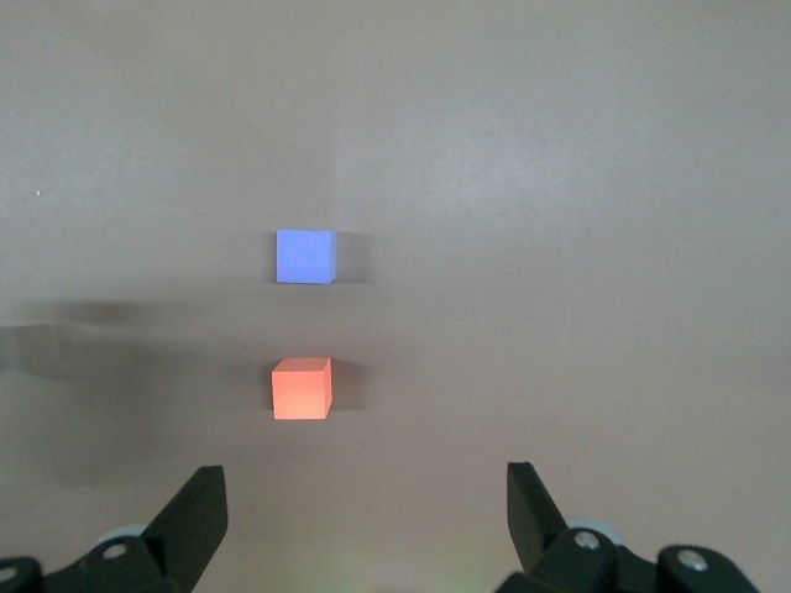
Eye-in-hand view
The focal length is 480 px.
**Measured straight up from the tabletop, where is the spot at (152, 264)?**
It's 0.000 m up.

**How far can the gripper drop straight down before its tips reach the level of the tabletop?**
I'd estimate 0.452 m.

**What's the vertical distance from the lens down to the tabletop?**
It's 0.604 m up.

